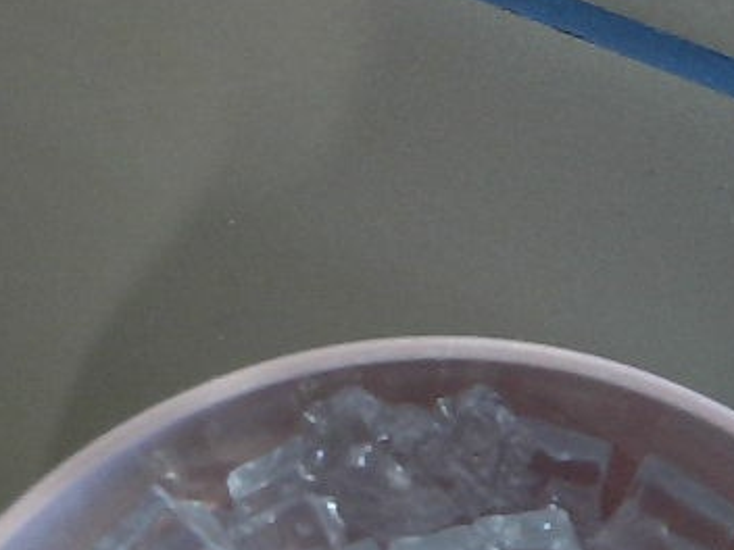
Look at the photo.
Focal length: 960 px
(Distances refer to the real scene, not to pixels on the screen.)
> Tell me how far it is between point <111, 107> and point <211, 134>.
About 2.8 centimetres.
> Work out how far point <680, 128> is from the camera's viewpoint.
Approximately 25.4 centimetres.
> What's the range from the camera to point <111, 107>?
The camera is 26.0 centimetres from point <111, 107>.
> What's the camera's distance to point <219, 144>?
Point <219, 144> sits about 25.9 centimetres away.
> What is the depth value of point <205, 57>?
I'd estimate 25.9 centimetres.
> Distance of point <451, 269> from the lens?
25.7 centimetres or so.
